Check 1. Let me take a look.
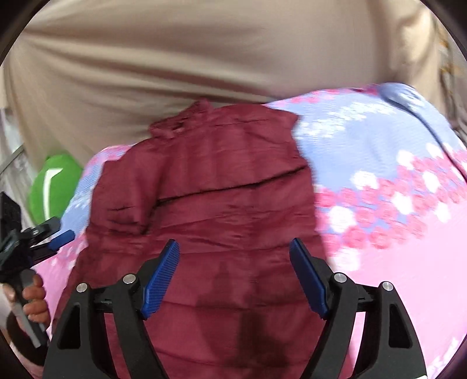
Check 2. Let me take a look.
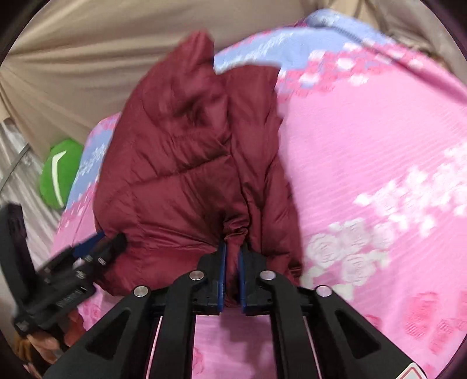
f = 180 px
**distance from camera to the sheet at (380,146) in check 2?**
15.4 cm

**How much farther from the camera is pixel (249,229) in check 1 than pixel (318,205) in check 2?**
6.2 cm

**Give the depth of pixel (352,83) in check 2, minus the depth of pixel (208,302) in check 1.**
4.7 cm

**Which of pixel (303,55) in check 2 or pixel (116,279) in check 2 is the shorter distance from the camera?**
Pixel (116,279) in check 2

